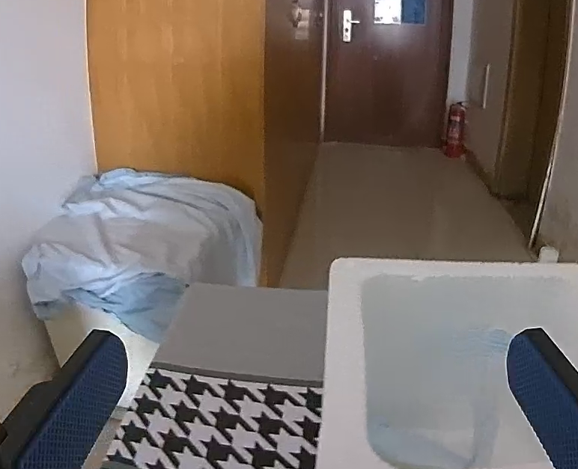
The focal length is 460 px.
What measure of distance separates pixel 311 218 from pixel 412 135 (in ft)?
5.667

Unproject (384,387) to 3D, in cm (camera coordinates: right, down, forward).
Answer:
(6.2, 10.3, 29.1)

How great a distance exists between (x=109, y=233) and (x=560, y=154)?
1906 millimetres

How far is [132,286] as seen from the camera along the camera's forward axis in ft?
3.394

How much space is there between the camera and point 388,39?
3.434m

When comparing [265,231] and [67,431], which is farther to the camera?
[265,231]

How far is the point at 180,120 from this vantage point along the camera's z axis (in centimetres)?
137.1

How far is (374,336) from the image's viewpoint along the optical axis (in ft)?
0.913

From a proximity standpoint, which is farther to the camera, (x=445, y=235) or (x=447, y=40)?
(x=447, y=40)

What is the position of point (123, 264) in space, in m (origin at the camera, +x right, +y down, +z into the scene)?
(-0.394, 0.076, 1.052)

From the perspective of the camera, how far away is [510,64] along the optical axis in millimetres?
2437

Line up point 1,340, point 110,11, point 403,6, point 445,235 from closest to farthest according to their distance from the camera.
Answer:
point 1,340 < point 110,11 < point 445,235 < point 403,6

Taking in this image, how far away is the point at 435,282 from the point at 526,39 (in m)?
2.679

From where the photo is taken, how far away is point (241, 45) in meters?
1.246

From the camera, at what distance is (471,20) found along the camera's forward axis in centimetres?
325.6

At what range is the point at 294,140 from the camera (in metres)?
2.091

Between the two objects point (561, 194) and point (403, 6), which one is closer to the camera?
point (561, 194)

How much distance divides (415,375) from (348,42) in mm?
3626

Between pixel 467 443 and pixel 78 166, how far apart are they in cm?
137.6

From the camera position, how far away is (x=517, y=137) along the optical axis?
255.9 centimetres

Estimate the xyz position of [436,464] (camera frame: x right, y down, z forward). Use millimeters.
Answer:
(103, 168, 291)

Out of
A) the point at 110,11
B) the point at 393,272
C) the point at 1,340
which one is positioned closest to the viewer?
the point at 393,272

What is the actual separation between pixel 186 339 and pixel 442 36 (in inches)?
142.97
